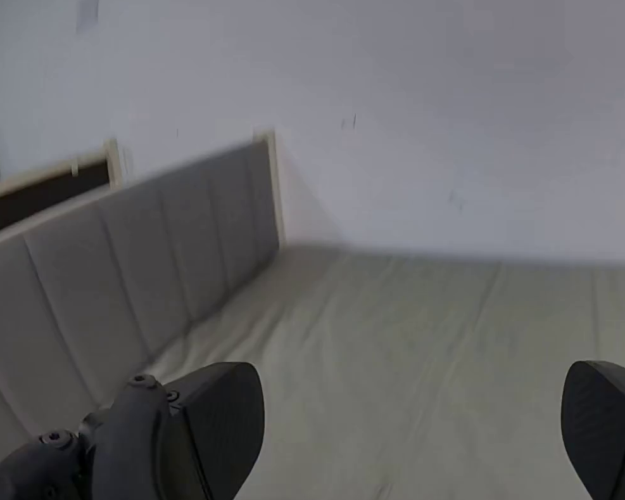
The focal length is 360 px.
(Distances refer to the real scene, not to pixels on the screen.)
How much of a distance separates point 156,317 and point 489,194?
3.082ft

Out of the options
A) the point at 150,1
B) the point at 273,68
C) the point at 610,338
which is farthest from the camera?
the point at 150,1

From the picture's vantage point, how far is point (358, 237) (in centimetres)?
119.3

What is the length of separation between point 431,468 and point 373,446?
0.321 feet

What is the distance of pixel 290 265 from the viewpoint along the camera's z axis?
1137 mm

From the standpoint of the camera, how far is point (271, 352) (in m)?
0.77

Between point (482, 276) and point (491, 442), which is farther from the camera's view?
point (482, 276)

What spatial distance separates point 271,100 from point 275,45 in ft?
0.59

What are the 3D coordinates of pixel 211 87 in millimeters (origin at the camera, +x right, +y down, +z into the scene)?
(-396, -564, 1206)

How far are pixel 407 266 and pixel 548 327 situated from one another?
46.0 cm

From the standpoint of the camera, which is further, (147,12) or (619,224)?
(147,12)

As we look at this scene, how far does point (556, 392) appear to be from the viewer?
521 mm

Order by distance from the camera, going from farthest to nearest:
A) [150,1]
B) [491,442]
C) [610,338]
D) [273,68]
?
[150,1] → [273,68] → [610,338] → [491,442]

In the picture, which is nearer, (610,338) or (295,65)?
(610,338)

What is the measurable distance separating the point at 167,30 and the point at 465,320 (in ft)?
4.77

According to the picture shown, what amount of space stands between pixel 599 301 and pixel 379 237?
0.70m

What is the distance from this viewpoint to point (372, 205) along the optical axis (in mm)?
1125

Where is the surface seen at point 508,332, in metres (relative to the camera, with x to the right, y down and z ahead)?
(0.421, 0.197, 0.704)

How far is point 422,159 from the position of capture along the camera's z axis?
99.6cm

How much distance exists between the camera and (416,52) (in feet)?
2.87

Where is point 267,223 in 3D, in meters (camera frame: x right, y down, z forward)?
(-0.147, -0.083, 1.169)

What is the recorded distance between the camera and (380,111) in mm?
990

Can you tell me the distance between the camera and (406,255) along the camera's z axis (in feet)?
3.65
